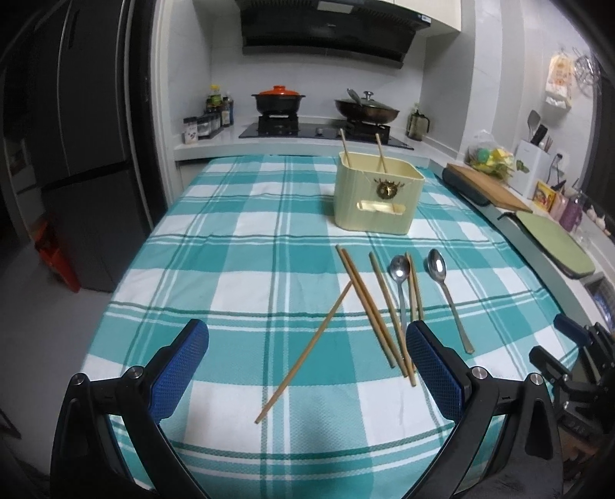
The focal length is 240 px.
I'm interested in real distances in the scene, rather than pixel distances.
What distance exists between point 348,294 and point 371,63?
137.3cm

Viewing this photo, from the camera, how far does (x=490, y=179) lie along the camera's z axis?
26.74 inches

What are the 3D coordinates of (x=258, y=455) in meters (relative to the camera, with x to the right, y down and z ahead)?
(-0.042, 0.181, 0.153)

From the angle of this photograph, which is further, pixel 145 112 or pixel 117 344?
pixel 145 112

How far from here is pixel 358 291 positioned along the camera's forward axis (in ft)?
1.068

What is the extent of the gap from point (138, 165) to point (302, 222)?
716 millimetres

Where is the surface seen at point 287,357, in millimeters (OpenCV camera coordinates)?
(-20, 114, 243)

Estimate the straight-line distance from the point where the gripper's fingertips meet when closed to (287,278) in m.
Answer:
0.212

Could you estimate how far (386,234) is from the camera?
0.452 metres

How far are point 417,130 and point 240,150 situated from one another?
1027mm

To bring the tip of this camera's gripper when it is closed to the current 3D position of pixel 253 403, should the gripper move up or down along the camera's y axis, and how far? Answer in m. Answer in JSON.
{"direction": "down", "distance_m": 0.113}

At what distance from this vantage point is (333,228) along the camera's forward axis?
0.454 metres

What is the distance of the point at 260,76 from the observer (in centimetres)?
103.1

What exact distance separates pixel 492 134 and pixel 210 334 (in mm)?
1354

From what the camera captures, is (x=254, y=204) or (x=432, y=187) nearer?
(x=254, y=204)

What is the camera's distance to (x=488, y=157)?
73.1 centimetres

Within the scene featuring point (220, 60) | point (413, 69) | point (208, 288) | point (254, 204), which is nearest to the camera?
point (208, 288)

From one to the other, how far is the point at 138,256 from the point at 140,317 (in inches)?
5.80

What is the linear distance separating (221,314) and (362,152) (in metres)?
0.768

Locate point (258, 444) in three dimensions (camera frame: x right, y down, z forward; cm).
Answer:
(-4.3, 17.5, 16.3)

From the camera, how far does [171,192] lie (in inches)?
31.05

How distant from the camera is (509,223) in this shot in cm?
45.2

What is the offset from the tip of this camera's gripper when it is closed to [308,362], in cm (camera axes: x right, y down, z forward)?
(0.4, 8.4, 10.9)

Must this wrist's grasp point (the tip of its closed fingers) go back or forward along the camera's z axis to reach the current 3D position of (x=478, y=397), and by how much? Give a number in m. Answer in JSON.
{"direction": "back", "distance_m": 0.080}

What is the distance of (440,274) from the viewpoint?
1.148ft

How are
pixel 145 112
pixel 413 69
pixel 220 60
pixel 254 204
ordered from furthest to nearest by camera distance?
pixel 413 69, pixel 220 60, pixel 145 112, pixel 254 204

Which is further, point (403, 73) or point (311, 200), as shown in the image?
point (403, 73)
